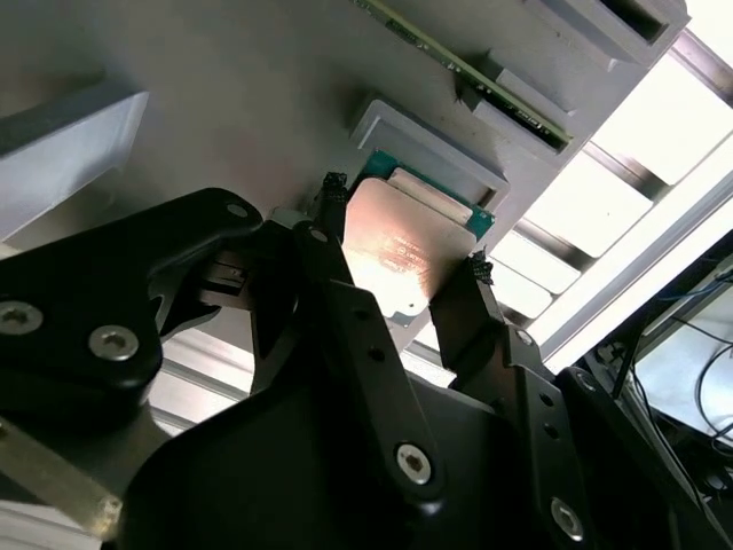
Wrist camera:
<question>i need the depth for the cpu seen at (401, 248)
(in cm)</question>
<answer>Around 14.4 centimeters</answer>
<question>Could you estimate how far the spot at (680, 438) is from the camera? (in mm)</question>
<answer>Around 1481 millimeters</answer>
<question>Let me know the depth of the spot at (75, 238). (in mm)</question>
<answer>Around 78 millimeters</answer>
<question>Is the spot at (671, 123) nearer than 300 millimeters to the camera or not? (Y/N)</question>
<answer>Y</answer>
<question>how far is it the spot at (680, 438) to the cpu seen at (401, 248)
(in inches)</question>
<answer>Around 69.9 inches</answer>
